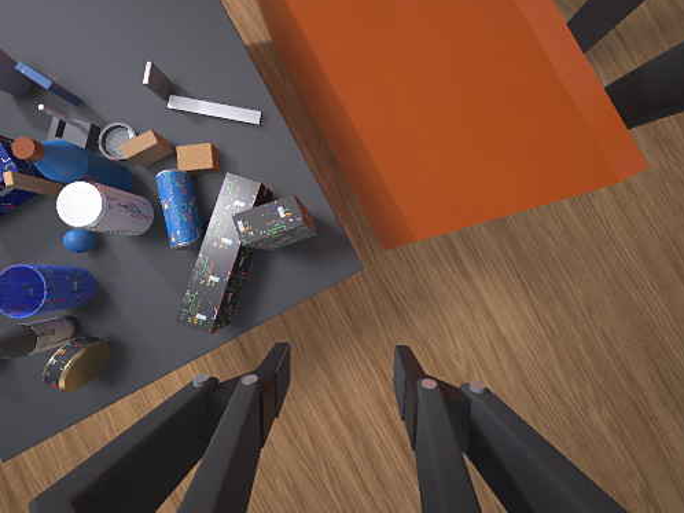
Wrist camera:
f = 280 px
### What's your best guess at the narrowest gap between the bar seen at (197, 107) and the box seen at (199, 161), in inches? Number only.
2

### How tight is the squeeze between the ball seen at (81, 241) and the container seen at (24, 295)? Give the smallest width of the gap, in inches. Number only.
1

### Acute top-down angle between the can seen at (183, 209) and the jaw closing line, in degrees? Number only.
75

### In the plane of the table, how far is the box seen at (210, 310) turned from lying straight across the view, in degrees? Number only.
72

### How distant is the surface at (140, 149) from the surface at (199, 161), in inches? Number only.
4

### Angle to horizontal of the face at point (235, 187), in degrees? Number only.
0

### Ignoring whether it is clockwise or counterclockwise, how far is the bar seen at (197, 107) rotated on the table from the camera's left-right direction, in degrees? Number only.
11

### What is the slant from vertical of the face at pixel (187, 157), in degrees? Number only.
90

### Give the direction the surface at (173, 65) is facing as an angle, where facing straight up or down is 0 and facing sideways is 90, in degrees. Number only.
0

